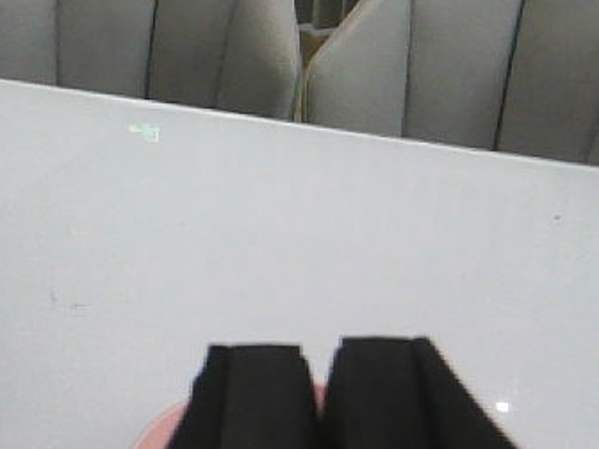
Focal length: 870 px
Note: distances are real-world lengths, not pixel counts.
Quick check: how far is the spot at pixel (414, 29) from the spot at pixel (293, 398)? Roughly 108.2 cm.
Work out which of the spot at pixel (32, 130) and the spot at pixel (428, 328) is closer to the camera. The spot at pixel (428, 328) is closer.
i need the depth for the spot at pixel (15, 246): Roughly 65.6 cm.
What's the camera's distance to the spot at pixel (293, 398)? It's roughly 10.0 cm from the lens.
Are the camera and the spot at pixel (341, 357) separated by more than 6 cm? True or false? True
